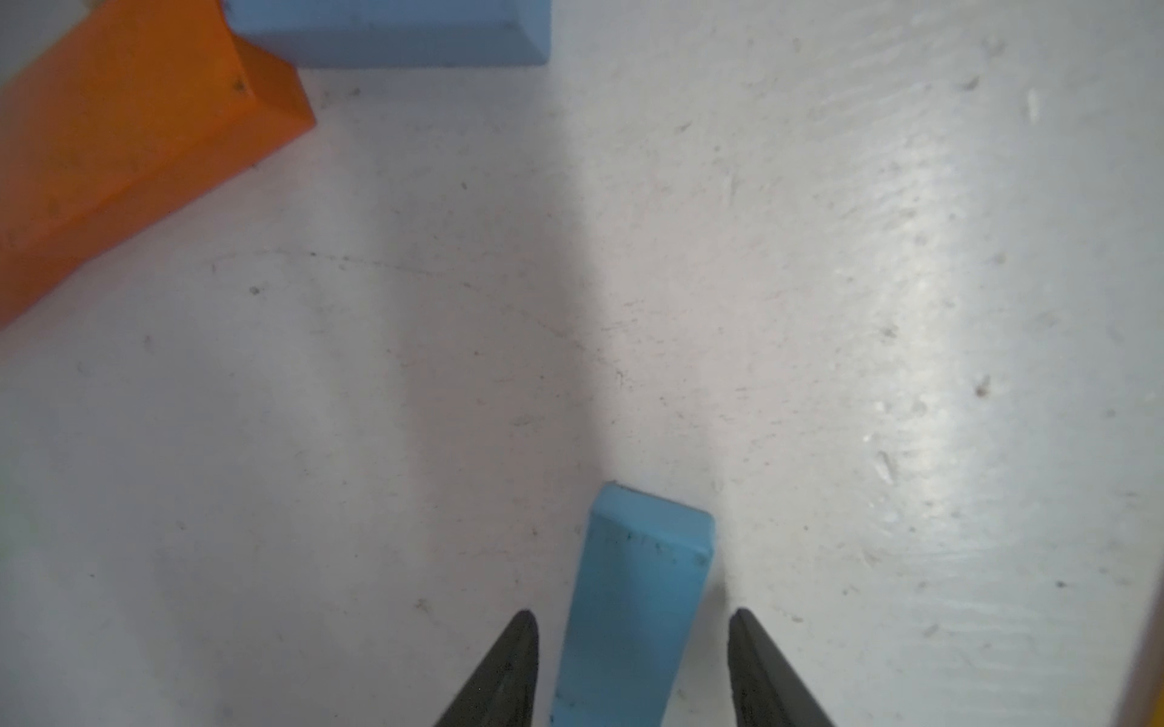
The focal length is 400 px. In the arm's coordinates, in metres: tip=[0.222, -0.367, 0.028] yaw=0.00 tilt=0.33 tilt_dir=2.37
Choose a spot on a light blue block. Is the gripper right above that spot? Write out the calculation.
Light blue block: at (642, 566)
Where the gripper would land: (614, 616)
Error right in the picture ≈ 0.007 m
Error up in the picture ≈ 0.016 m
Picture right, in the arm's axes = (cos(yaw), sin(yaw)) = (cos(0.00), sin(0.00)) = (1.000, 0.000)
Picture up, in the arm's axes = (-sin(yaw), cos(yaw)) = (0.000, 1.000)
Move = error right × picture right + error up × picture up = 0.007 × (1.000, 0.000) + 0.016 × (0.000, 1.000) = (0.007, 0.016) m
New position = tip + move = (0.222, -0.367) + (0.007, 0.016) = (0.229, -0.351) m
Length of the move = √(0.007² + 0.016²) = 0.017 m
Lined up (within 0.02 m)? 0.017 < 0.02, so yes
